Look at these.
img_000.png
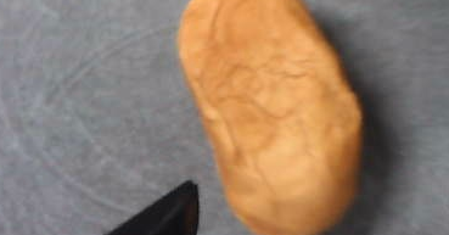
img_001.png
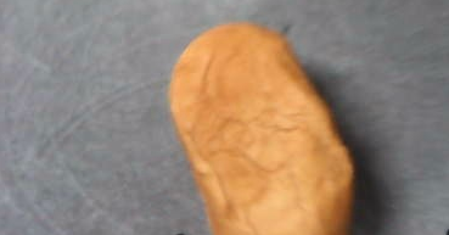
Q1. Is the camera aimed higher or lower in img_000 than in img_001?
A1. lower

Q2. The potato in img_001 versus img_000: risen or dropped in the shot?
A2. dropped

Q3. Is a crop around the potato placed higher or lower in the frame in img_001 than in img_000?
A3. lower

